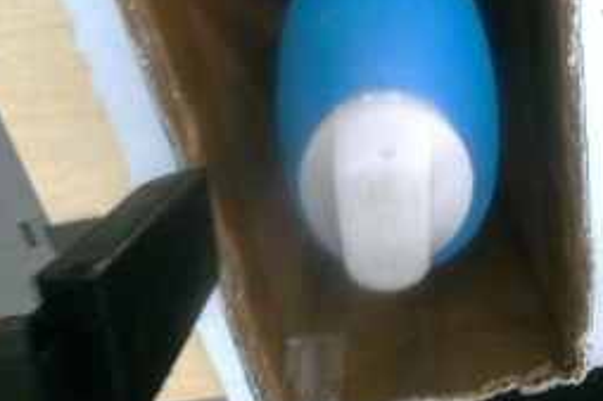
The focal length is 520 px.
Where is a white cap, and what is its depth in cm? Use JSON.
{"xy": [388, 169], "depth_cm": 8.8}
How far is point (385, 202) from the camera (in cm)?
8.8
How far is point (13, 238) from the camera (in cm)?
112.2
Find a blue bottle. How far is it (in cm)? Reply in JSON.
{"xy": [388, 91], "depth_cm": 9.8}
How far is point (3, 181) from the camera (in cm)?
107.7
